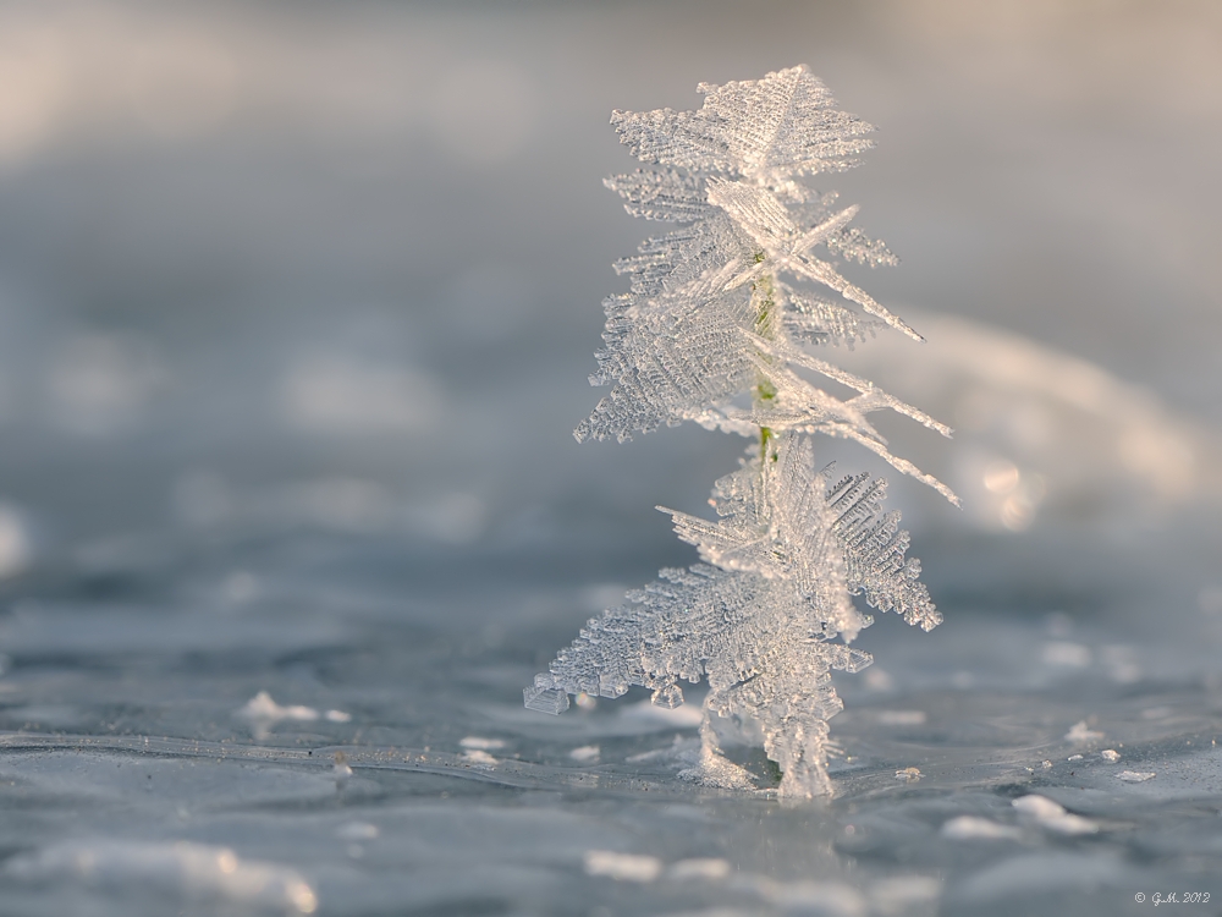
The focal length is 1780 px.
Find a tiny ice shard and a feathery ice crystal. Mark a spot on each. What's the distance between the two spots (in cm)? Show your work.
Tiny ice shard: pixel (1052, 816), depth ≈ 11.7 cm
Feathery ice crystal: pixel (749, 384), depth ≈ 12.4 cm
Gap in the image plane ≈ 3.4 cm
Depth gap = 12.4 − 11.7 = 0.7 cm
Total distance = √(gap in the image plane² + depth gap²) = √(3.4² + 0.7²) = 3.5 cm
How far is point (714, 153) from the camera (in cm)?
12.1
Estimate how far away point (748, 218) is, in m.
0.119
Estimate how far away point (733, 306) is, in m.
0.124
